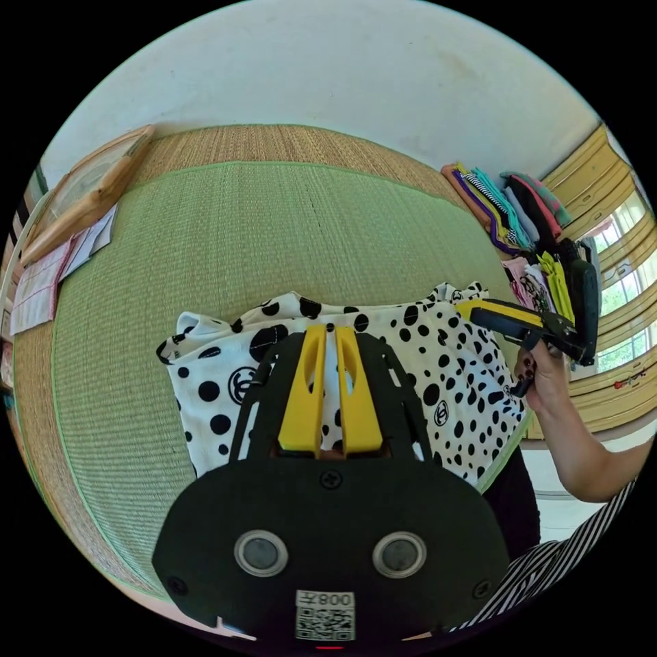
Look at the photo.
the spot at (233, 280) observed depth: 32 centimeters
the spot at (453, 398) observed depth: 38 centimeters
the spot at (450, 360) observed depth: 39 centimeters
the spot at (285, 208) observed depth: 40 centimeters
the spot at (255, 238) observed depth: 35 centimeters
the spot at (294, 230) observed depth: 39 centimeters
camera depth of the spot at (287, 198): 41 centimeters
